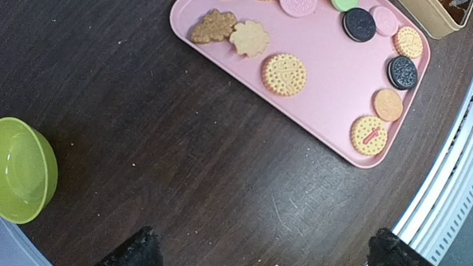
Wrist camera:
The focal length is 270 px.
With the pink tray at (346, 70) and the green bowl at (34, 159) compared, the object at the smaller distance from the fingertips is the pink tray.
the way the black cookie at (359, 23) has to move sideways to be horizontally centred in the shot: left.
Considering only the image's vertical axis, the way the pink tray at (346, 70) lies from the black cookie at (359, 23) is down.
